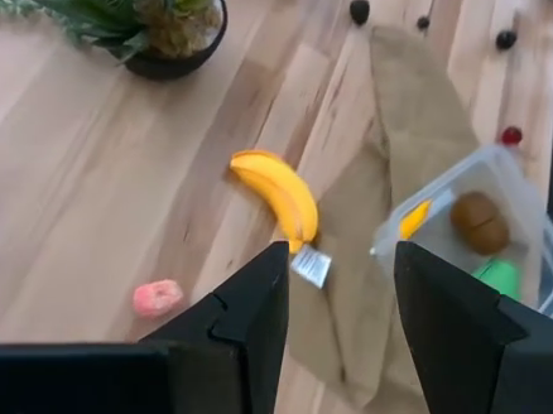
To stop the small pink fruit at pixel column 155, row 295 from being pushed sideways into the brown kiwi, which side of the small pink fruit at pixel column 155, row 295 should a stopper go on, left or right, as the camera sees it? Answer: Right.
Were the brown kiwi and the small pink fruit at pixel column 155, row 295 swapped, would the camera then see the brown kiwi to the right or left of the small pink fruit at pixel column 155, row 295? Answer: Left.
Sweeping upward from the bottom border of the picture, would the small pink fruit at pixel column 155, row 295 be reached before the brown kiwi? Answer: Yes.
